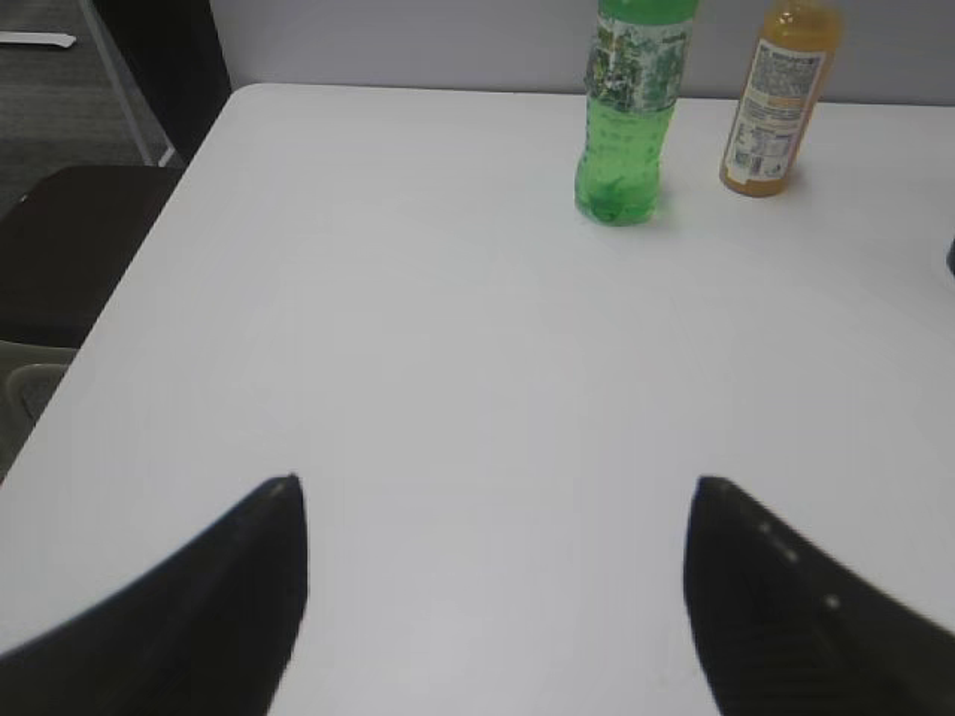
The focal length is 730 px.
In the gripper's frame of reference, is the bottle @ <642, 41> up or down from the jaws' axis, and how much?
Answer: Up: 8.5 cm.
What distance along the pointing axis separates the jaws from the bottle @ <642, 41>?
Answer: 39.7 cm.
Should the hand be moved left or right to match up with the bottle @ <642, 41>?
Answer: Right.
